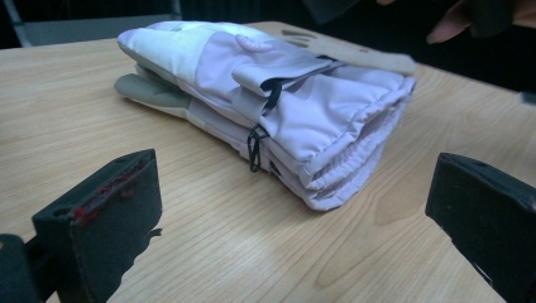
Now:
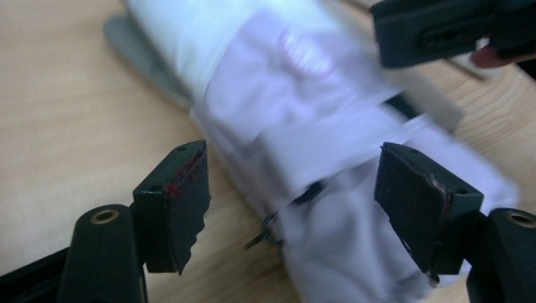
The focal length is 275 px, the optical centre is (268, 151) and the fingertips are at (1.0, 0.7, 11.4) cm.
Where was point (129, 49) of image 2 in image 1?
[136, 91]
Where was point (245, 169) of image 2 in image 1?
[233, 109]
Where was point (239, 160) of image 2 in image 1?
[227, 107]
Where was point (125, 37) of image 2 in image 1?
[132, 83]
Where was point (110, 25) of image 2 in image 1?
[119, 81]
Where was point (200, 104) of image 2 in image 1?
[193, 84]
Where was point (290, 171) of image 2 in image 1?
[256, 77]
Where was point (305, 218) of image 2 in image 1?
[277, 116]
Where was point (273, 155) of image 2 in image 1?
[243, 74]
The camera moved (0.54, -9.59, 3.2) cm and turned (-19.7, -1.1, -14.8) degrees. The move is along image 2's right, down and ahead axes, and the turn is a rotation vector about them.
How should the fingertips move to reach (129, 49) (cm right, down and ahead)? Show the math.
In image 1: (136, 91)
Lens distortion: small
With the camera's turn undone = (136, 91) rotated by (19.7, 1.1, 14.8) degrees = (156, -58)
Disparity in y = -58 − 49 = -107 px
Pixels from centre = -58 − 151 = -209 px
Depth = (focal length × move down − pixels from centre × move ahead) ÷ disparity = (275 × (-9.59) − (-209) × 3.2) ÷ (-107) = (-2637.25 − (-668.8)) ÷ (-107) = -1968.45 ÷ (-107) = 18.4 cm
Right of the camera = (x − centre x) × depth ÷ focal length = (129 − 268) × 18.4 ÷ 275 = -9.3 cm
Down from the camera = (y − centre y) × depth ÷ focal length = (49 − 151) × 18.4 ÷ 275 = -6.8 cm
Offset = (right, down, depth) − fingertips = (-9.3, -6.8, 18.4) − (1.0, 0.7, 11.4) = (-10.3, -7.5, 7.0) cm
Would closing now pinch that exact spot? no
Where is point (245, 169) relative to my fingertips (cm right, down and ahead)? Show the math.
In image 1: (233, 109)
Lens distortion: small
With the camera's turn undone = (233, 109) rotated by (19.7, 1.1, 14.8) degrees = (261, -5)
Disparity in y = -5 − 169 = -174 px
Pixels from centre = -5 − 151 = -156 px
Depth = (focal length × move down − pixels from centre × move ahead) ÷ disparity = (275 × (-9.59) − (-156) × 3.2) ÷ (-174) = (-2637.25 − (-499.2)) ÷ (-174) = -2138.05 ÷ (-174) = 12.3 cm
Right of the camera = (x − centre x) × depth ÷ focal length = (245 − 268) × 12.3 ÷ 275 = -1.0 cm
Down from the camera = (y − centre y) × depth ÷ focal length = (169 − 151) × 12.3 ÷ 275 = 0.8 cm
Offset = (right, down, depth) − fingertips = (-1.0, 0.8, 12.3) − (1.0, 0.7, 11.4) = (-2.0, 0.1, 0.9) cm
Would closing now pinch that exact spot? maybe
